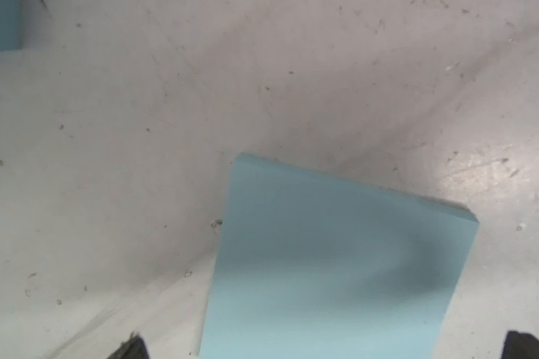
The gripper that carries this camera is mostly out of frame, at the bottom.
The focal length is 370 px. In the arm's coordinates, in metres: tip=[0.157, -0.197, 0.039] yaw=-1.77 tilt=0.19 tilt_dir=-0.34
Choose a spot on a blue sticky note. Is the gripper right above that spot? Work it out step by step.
Blue sticky note: pixel (339, 262)
Spot straight below the gripper: (316, 285)
Offset right in the picture ≈ 0.007 m
Offset up in the picture ≈ 0.007 m
Picture right, in the arm's axes = (cos(yaw), sin(yaw)) = (cos(-1.77), sin(-1.77)) = (-0.198, -0.980)
Picture up, in the arm's axes = (-sin(yaw), cos(yaw)) = (0.980, -0.198)
Move = offset right × picture right + offset up × picture up = 0.007 × (-0.198, -0.980) + 0.007 × (0.980, -0.198) = (0.005, -0.008) m
Target = tip + move = (0.157, -0.197) + (0.005, -0.008) = (0.162, -0.205) m
Length of the move = √(0.005² + (-0.008)²) = 0.009 m
Lined up (within 0.02 m)? 0.009 < 0.02, so yes
